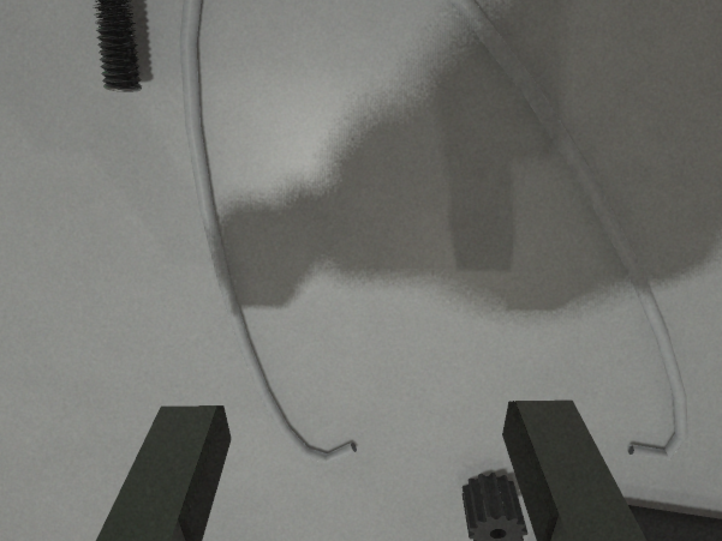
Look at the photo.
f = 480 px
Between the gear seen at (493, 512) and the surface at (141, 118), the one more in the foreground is the surface at (141, 118).
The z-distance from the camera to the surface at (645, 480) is 16.9 cm.
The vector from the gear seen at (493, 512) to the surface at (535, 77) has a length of 13.5 cm.
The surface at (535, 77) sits 10.8 cm from the camera.
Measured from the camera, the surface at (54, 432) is 17.0 cm away.
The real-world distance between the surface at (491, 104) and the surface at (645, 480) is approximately 14.6 cm.
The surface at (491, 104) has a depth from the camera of 11.1 cm.
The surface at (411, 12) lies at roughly 10.3 cm from the camera.
